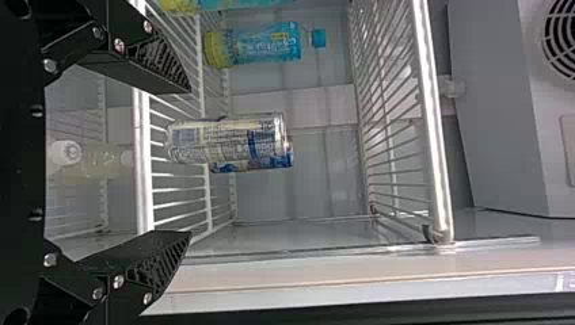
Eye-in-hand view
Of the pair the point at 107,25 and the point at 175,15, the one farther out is the point at 175,15.
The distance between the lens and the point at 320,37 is 497 millimetres.
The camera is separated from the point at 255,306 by 176 millimetres.
